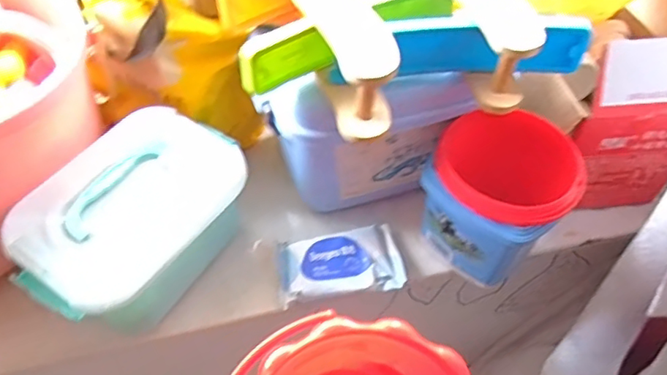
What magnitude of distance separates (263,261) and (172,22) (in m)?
0.262

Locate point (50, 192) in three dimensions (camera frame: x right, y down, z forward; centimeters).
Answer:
(-25.3, 0.4, 50.3)

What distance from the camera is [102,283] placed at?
469 mm

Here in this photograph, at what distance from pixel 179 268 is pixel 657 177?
52.1 centimetres

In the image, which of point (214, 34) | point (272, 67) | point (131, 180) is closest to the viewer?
point (272, 67)

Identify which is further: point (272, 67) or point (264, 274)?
point (264, 274)

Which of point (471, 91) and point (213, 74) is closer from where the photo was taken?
point (471, 91)

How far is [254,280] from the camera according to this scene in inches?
22.90

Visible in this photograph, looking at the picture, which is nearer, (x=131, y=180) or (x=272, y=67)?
(x=272, y=67)

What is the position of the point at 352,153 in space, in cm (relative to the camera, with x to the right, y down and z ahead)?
(1.9, -3.4, 55.5)

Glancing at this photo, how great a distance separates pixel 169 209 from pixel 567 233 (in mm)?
440

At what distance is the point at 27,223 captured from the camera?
48.2 cm

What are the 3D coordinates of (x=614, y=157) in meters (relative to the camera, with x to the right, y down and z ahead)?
(0.295, -0.031, 0.589)

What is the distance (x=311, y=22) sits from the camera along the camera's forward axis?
476 millimetres

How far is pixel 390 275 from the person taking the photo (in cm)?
57.5

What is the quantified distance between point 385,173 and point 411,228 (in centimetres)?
8.2

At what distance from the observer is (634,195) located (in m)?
0.639

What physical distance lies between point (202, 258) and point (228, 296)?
0.048 meters

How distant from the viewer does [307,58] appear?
19.19 inches

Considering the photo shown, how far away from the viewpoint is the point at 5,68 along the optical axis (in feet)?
1.807

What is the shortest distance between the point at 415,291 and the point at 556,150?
27.4 centimetres

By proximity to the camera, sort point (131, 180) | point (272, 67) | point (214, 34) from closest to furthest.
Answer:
point (272, 67)
point (131, 180)
point (214, 34)

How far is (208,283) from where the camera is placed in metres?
0.574
